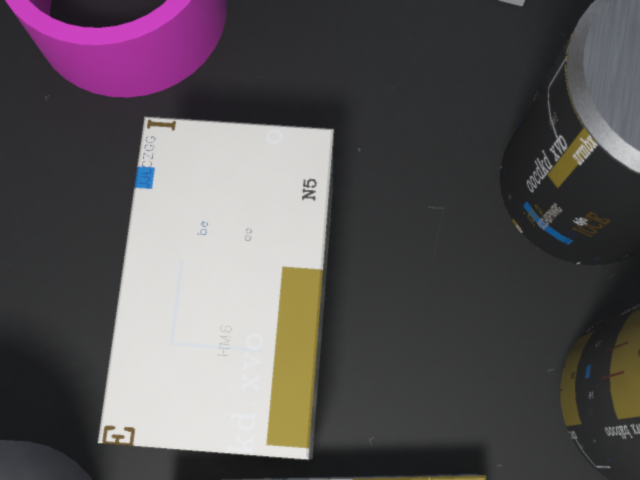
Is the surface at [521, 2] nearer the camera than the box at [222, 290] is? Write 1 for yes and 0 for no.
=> 0
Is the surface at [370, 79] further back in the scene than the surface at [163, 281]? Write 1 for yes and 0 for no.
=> 1
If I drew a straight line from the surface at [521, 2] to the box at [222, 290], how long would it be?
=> 20.7 cm
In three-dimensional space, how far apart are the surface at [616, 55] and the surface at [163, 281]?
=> 16.2 cm
